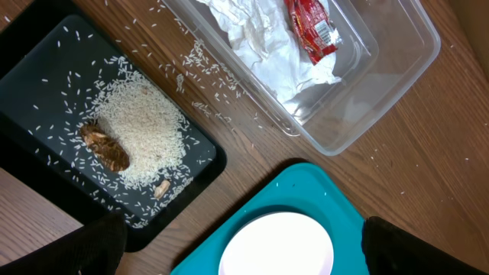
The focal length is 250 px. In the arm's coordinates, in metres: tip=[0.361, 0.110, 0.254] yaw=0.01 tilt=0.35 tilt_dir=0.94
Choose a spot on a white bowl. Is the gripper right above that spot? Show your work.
White bowl: at (280, 245)
Where the gripper would land: (205, 131)
Gap right in the image ≈ 0.115 m
Gap up in the image ≈ -0.185 m
Image right, in the arm's axes = (cos(yaw), sin(yaw)) = (cos(0.01), sin(0.01)) = (1.000, 0.010)
Image up, in the arm's axes = (-sin(yaw), cos(yaw)) = (-0.010, 1.000)
Move = gap right × image right + gap up × image up = 0.115 × (1.000, 0.010) + (-0.185) × (-0.010, 1.000) = (0.117, -0.184) m
New position = tip + move = (0.361, 0.110) + (0.117, -0.184) = (0.478, -0.074) m
Distance to move = √(0.117² + (-0.184)²) = 0.218 m
Lined up (within 0.02 m)? 0.218 ≥ 0.02, so no
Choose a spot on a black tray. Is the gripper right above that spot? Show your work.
Black tray: at (38, 61)
Where the gripper would land: (205, 131)
Gap right in the image ≈ -0.188 m
Gap up in the image ≈ 0.085 m
Image right, in the arm's axes = (cos(yaw), sin(yaw)) = (cos(0.01), sin(0.01)) = (1.000, 0.010)
Image up, in the arm's axes = (-sin(yaw), cos(yaw)) = (-0.010, 1.000)
Move = gap right × image right + gap up × image up = -0.188 × (1.000, 0.010) + 0.085 × (-0.010, 1.000) = (-0.189, 0.083) m
New position = tip + move = (0.361, 0.110) + (-0.189, 0.083) = (0.172, 0.193) m
Distance to move = √((-0.189)² + 0.083²) = 0.206 m
Lined up (within 0.02 m)? 0.206 ≥ 0.02, so no
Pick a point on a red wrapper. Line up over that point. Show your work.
Red wrapper: at (315, 30)
Where the gripper would land: (205, 131)
Gap right in the image ≈ 0.137 m
Gap up in the image ≈ 0.133 m
Image right, in the arm's axes = (cos(yaw), sin(yaw)) = (cos(0.01), sin(0.01)) = (1.000, 0.010)
Image up, in the arm's axes = (-sin(yaw), cos(yaw)) = (-0.010, 1.000)
Move = gap right × image right + gap up × image up = 0.137 × (1.000, 0.010) + 0.133 × (-0.010, 1.000) = (0.136, 0.134) m
New position = tip + move = (0.361, 0.110) + (0.136, 0.134) = (0.497, 0.244) m
Distance to move = √(0.136² + 0.134²) = 0.191 m
Lined up already (within 0.02 m)? 0.191 ≥ 0.02, so no
